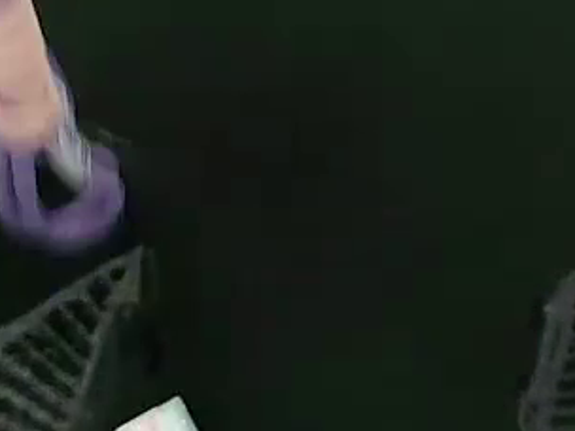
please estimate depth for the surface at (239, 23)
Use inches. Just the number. 14.8
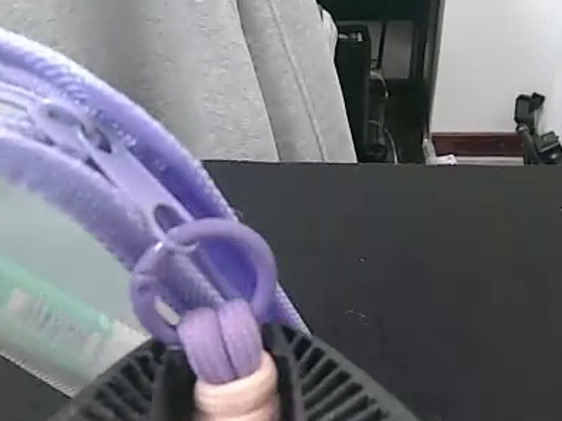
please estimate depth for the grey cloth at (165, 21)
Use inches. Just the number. 20.6
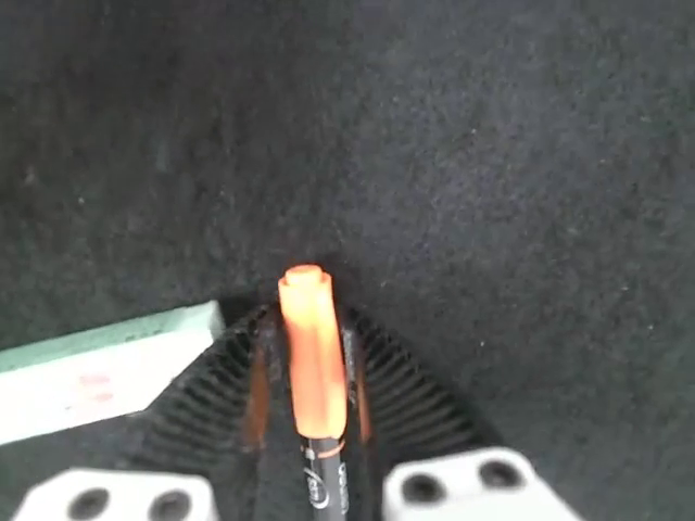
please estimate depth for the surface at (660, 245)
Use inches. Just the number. 5.5
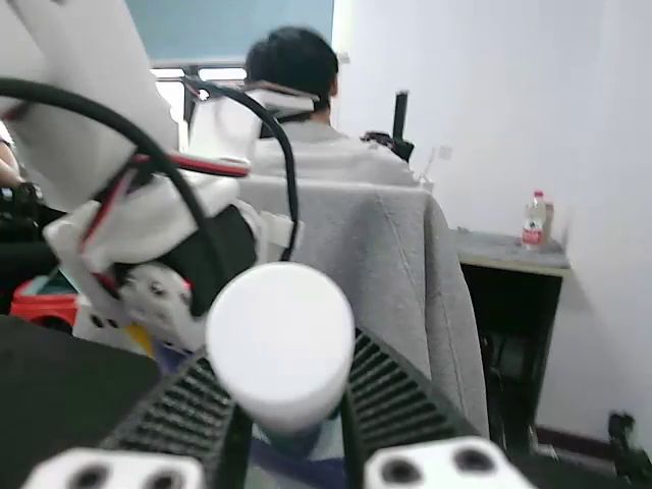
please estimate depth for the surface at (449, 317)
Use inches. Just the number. 22.7
